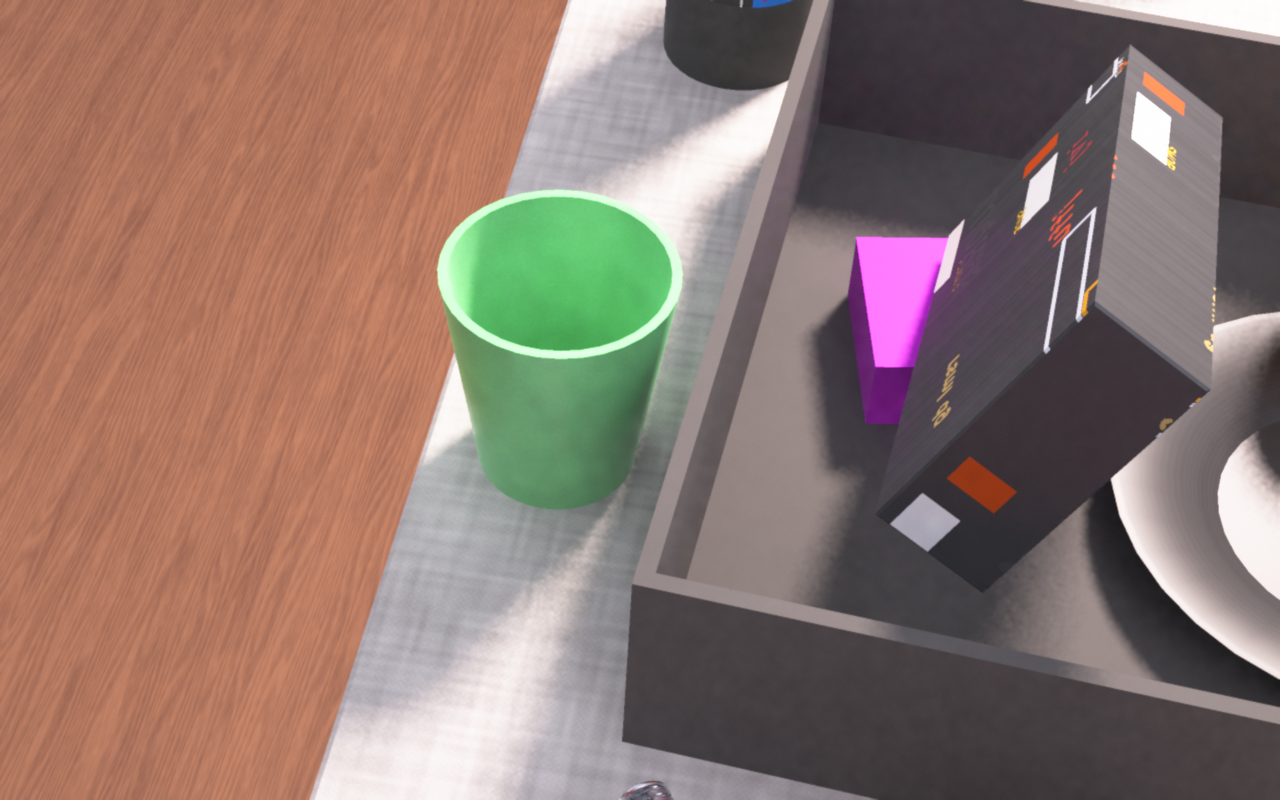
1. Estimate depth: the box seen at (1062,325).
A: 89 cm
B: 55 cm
B
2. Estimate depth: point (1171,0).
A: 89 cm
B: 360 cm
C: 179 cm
A
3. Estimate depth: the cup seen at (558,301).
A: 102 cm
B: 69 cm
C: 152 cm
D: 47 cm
B
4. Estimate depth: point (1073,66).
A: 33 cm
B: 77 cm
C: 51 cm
B
